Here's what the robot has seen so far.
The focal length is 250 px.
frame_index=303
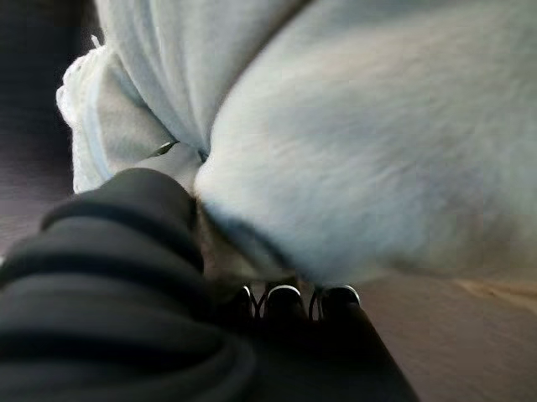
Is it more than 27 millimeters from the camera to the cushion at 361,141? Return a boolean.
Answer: True
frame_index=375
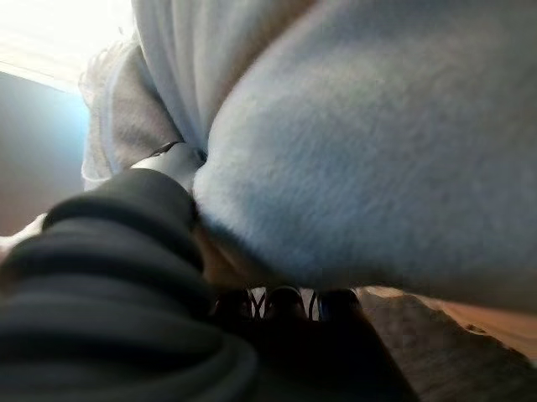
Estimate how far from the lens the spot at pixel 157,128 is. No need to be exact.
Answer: The spot at pixel 157,128 is at a depth of 94 millimeters.
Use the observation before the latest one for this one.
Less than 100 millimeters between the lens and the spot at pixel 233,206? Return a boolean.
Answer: True
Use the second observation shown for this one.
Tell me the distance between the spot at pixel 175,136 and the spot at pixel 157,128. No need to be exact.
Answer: The Euclidean distance from the spot at pixel 175,136 to the spot at pixel 157,128 measures 7 millimeters.
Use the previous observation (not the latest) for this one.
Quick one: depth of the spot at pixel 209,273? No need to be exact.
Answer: The z-distance from the camera to the spot at pixel 209,273 is 82 millimeters.
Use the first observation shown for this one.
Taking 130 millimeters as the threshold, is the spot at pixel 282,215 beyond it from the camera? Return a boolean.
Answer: False
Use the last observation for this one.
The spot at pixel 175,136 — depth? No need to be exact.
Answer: The spot at pixel 175,136 is at a depth of 95 millimeters.
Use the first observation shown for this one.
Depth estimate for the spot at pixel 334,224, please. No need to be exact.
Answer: The range from the camera to the spot at pixel 334,224 is 61 millimeters.
